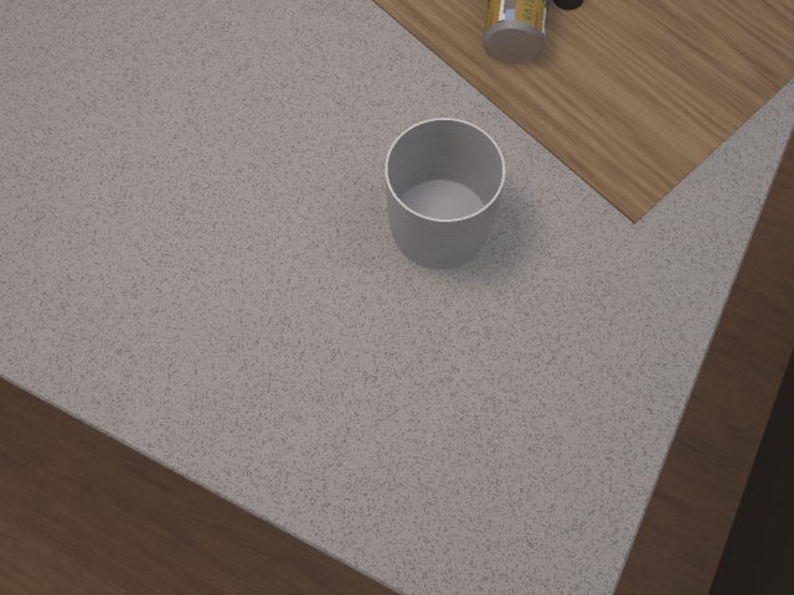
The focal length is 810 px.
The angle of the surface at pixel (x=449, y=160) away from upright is 2°.
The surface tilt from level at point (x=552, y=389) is 0°.
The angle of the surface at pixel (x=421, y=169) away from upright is 3°.
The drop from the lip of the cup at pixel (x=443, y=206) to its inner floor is 8 centimeters.
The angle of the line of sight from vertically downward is 22°.
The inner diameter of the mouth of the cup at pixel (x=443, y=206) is 8 centimeters.
